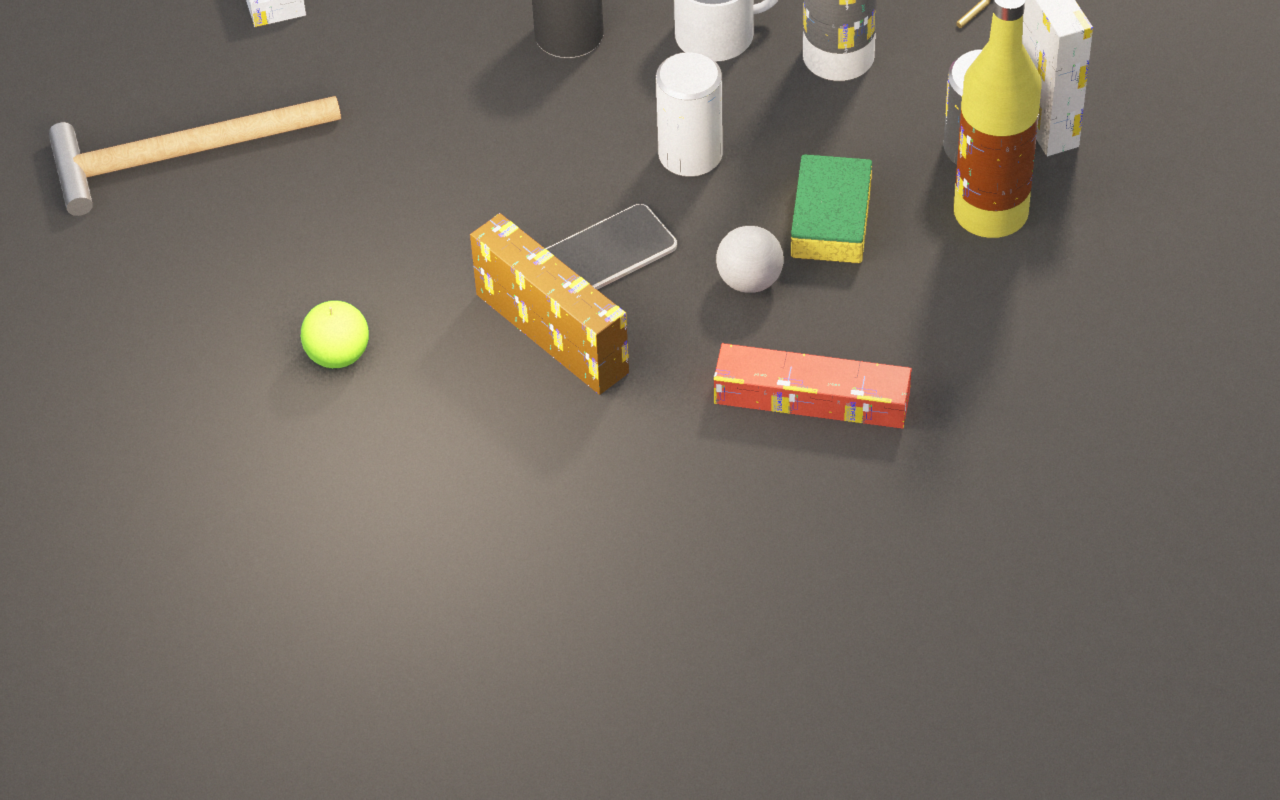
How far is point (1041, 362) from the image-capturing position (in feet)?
10.242

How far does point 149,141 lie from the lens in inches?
130.09

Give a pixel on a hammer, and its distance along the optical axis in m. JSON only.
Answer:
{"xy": [172, 145], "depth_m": 3.304}

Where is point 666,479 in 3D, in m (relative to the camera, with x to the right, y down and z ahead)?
(0.025, 0.076, 3.046)

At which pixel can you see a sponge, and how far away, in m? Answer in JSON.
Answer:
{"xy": [831, 208], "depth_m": 3.206}

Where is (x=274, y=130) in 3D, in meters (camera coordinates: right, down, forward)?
(-0.381, -0.281, 3.325)

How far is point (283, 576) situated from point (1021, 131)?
83.4cm

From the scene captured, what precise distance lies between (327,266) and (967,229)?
25.54 inches

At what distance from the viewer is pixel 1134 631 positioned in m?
2.923

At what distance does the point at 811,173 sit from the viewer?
323.6 centimetres

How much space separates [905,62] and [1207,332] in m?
0.468

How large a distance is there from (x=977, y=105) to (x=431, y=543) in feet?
2.218

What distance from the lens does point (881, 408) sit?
3057 millimetres

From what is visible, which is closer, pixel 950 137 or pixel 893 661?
pixel 893 661

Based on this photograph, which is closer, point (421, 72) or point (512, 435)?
point (512, 435)

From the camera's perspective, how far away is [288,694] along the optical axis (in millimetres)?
2906

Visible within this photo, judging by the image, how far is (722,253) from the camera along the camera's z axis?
10.344 feet

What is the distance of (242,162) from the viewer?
3317mm
